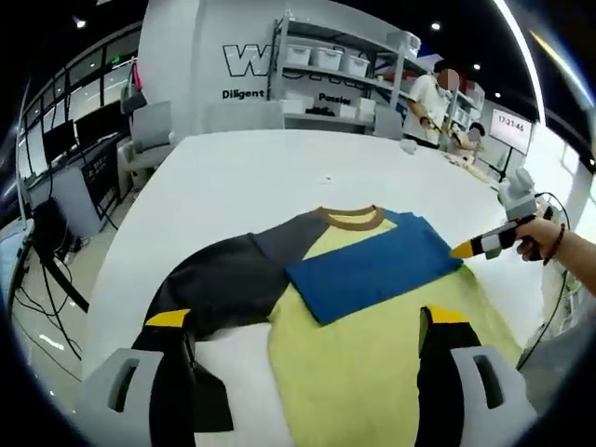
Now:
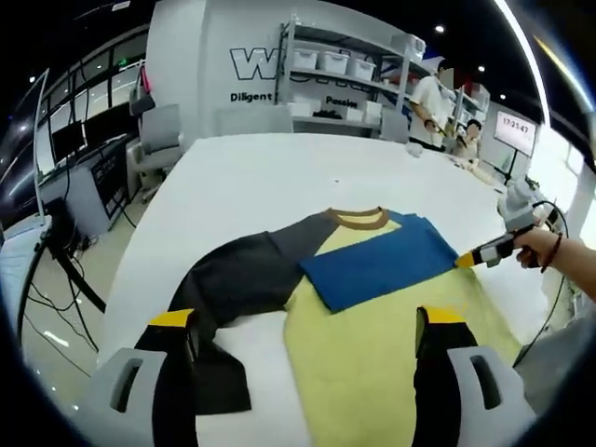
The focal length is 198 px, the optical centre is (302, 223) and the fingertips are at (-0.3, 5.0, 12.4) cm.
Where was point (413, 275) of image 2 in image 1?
[411, 279]
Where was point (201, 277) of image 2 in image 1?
[178, 286]
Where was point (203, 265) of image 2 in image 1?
[182, 271]
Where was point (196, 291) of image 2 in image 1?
[170, 301]
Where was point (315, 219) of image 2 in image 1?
[304, 219]
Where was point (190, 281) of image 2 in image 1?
[165, 290]
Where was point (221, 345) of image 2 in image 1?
[199, 361]
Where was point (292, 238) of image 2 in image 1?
[279, 240]
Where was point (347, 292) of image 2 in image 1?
[338, 301]
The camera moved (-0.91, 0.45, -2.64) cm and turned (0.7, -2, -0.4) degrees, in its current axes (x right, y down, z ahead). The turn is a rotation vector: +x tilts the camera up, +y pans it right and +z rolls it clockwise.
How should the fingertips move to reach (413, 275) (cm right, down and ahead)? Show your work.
In image 1: (411, 279)
Lens distortion: too large to triangulate
Estimated depth ≈ 27.0 cm
Right of the camera ≈ 17.6 cm
Down from the camera ≈ 8.2 cm
From the fingertips = (right, down, depth) - fingertips = (17.6, 8.2, 27.0) - (-0.3, 5.0, 12.4) = (17.9, 3.2, 14.6) cm
Between the fingers? no
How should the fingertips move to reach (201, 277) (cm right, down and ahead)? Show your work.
In image 1: (178, 286)
Lens distortion: too large to triangulate
Estimated depth ≈ 22.2 cm
Right of the camera ≈ -12.9 cm
Down from the camera ≈ 7.0 cm
From the fingertips = (right, down, depth) - fingertips = (-12.9, 7.0, 22.2) - (-0.3, 5.0, 12.4) = (-12.6, 2.0, 9.8) cm
Between the fingers? no
